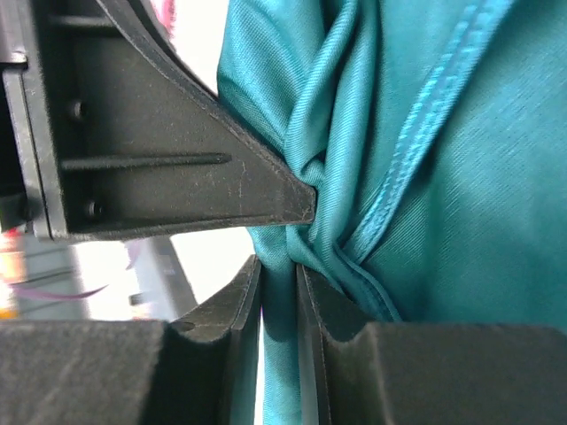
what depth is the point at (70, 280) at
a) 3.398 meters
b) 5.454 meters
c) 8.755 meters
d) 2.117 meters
d) 2.117 meters
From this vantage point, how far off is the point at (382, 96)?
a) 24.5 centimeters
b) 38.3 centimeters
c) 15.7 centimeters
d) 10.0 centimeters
d) 10.0 centimeters
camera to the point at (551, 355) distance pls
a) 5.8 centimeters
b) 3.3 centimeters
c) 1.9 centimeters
b) 3.3 centimeters
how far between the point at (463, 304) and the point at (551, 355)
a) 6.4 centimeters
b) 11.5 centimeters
a) 6.4 centimeters
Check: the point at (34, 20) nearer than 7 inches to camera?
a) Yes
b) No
a) Yes
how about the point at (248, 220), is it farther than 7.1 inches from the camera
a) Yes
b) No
b) No
